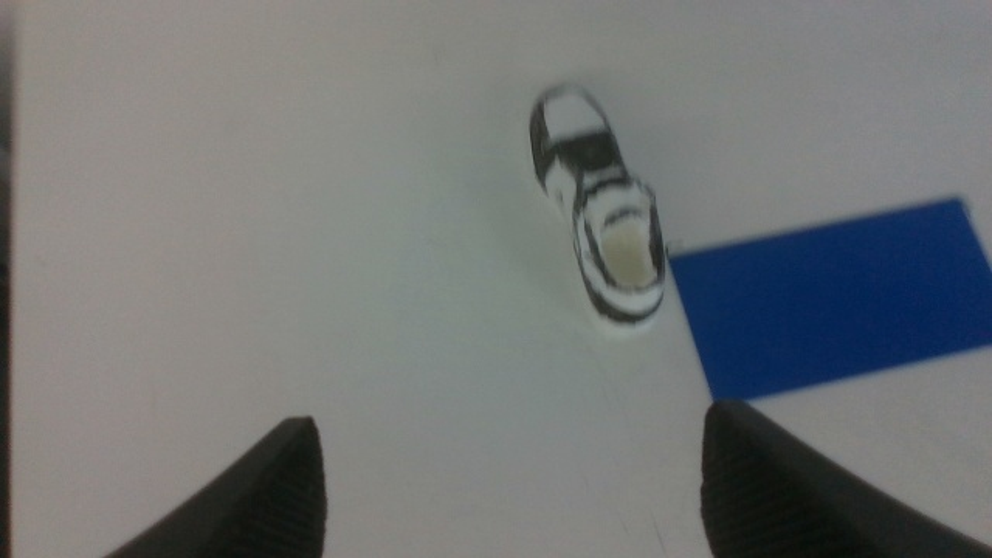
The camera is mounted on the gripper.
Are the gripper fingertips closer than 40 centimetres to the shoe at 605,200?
yes

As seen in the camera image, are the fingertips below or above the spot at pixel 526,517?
above

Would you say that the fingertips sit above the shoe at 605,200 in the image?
no

